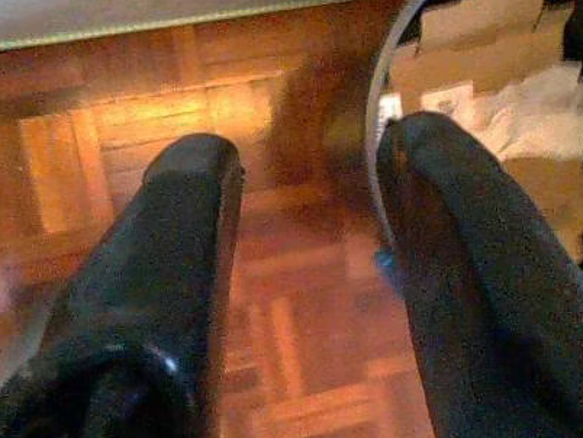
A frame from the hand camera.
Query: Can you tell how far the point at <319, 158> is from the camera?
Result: It's roughly 67.0 centimetres from the lens.
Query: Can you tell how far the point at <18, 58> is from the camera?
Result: It's roughly 61.5 centimetres from the lens.
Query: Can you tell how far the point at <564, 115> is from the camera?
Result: It's roughly 48.6 centimetres from the lens.
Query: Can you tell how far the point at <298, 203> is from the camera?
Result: It's roughly 68.0 centimetres from the lens.
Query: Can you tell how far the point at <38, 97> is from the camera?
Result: It's roughly 62.7 centimetres from the lens.
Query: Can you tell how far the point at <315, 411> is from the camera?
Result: It's roughly 73.0 centimetres from the lens.
